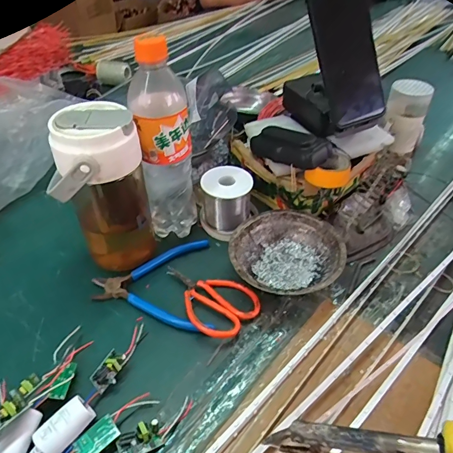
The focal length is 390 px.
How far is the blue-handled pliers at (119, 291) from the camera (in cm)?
46.3
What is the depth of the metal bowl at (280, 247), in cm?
45.1
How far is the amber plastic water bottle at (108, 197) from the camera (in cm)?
41.9
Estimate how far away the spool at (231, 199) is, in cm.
50.7
